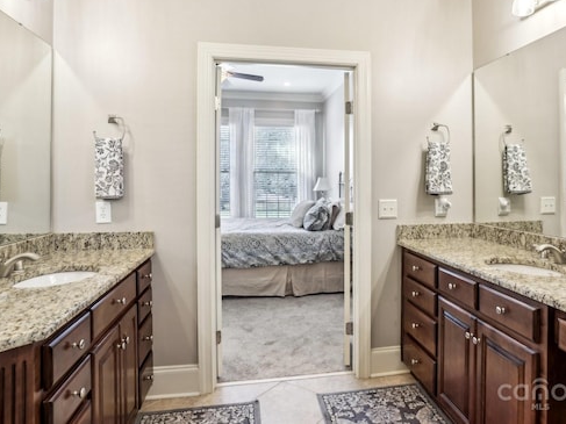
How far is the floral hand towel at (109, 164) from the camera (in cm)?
205.1
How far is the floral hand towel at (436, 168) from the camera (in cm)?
241.2
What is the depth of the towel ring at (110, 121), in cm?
213.9
